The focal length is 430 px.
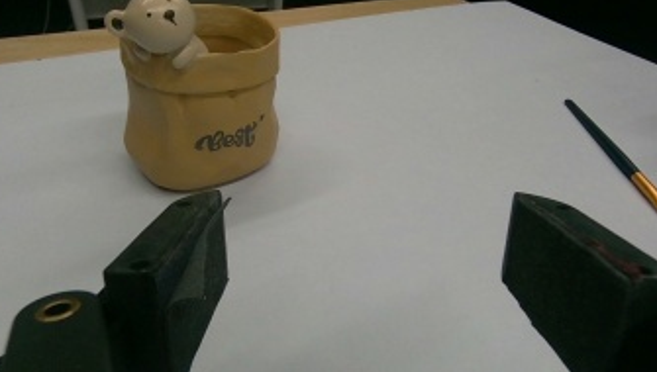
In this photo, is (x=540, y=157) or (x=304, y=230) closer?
(x=304, y=230)

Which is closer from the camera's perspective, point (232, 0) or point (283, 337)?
point (283, 337)

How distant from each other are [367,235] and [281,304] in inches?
2.52

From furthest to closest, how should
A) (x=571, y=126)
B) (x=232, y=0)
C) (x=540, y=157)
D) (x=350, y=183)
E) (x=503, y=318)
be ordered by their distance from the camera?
(x=232, y=0) → (x=571, y=126) → (x=540, y=157) → (x=350, y=183) → (x=503, y=318)

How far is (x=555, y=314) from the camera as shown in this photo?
80 mm

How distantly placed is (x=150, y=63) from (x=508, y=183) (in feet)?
0.740

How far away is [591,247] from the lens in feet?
0.237

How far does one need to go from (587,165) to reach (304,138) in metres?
0.208

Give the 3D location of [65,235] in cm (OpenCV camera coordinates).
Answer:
(-12.5, 2.4, 19.9)

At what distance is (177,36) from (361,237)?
0.130 metres

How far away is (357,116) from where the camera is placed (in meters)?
0.324

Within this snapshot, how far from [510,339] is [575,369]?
125mm

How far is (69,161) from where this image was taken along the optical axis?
242mm

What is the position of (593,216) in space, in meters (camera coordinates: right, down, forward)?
(0.166, 0.019, 0.266)

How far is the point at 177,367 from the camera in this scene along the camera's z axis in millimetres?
74

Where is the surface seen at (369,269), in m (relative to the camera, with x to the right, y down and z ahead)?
(0.020, 0.041, 0.210)

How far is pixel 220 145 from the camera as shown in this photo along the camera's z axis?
22.1 centimetres

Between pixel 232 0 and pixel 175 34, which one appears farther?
pixel 232 0

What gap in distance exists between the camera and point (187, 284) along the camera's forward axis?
0.259ft

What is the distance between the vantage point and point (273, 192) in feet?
0.799

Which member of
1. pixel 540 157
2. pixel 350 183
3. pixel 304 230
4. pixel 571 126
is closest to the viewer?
pixel 304 230

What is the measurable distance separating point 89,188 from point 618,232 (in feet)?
1.007

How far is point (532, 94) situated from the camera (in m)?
0.392
